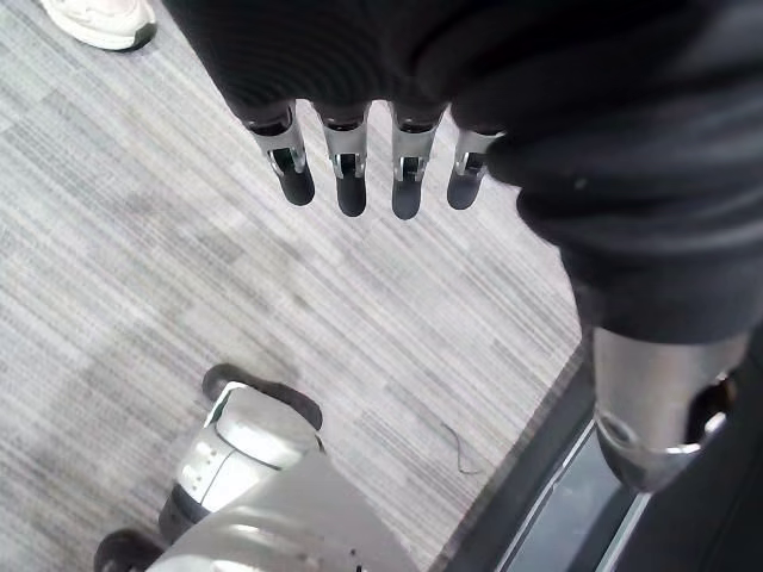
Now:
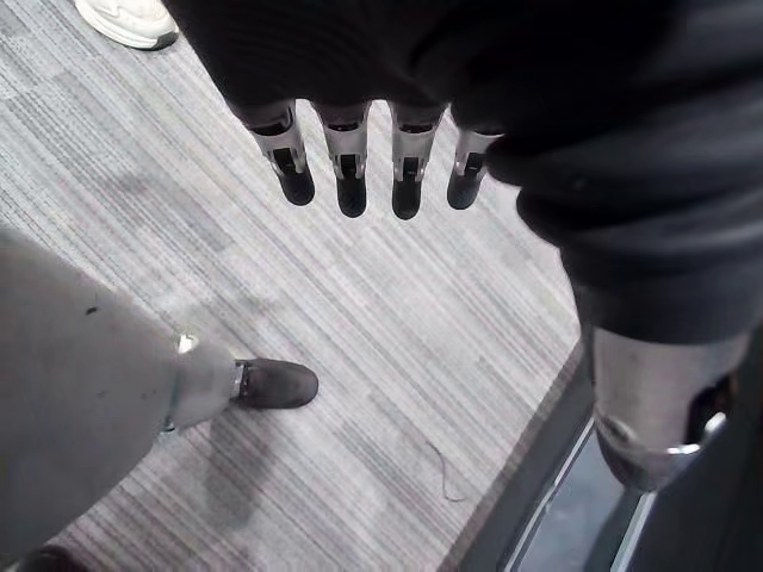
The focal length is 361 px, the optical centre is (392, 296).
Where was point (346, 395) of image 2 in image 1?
[363, 387]
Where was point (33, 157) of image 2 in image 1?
[42, 189]
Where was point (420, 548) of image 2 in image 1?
[437, 515]
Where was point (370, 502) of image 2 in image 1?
[390, 479]
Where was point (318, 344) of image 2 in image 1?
[334, 343]
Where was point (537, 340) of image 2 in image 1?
[553, 317]
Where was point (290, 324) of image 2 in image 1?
[305, 327]
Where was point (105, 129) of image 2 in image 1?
[103, 149]
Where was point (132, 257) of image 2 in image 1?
[152, 279]
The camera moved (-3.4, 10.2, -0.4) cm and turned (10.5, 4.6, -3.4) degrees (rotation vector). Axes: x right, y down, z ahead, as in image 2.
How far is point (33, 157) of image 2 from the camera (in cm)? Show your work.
In image 1: (42, 189)
Lens distortion: small
With the camera's turn undone = (42, 189) rotated by (-10.5, -4.6, 3.4) degrees = (4, 230)
Shift in y = 230 - 157 = 73 px
Pixels from centre = 230 - 296 = -66 px
Depth = (focal length · move down - pixels from centre · move ahead) / shift = (361 · 10.2 - (-66) · (-0.4)) / 73 = (3682.2 - 26.4) / 73 = 3655.8 / 73 = 50.1 cm
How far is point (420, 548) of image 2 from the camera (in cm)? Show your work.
In image 1: (437, 515)
Lens distortion: small
With the camera's turn undone = (437, 515) rotated by (-10.5, -4.6, 3.4) degrees = (395, 618)
Shift in y = 618 - 548 = 70 px
Pixels from centre = 618 - 296 = 322 px
Depth = (focal length · move down - pixels from centre · move ahead) / shift = (361 · 10.2 - 322 · (-0.4)) / 70 = (3682.2 - (-128.8)) / 70 = 3811 / 70 = 54.4 cm
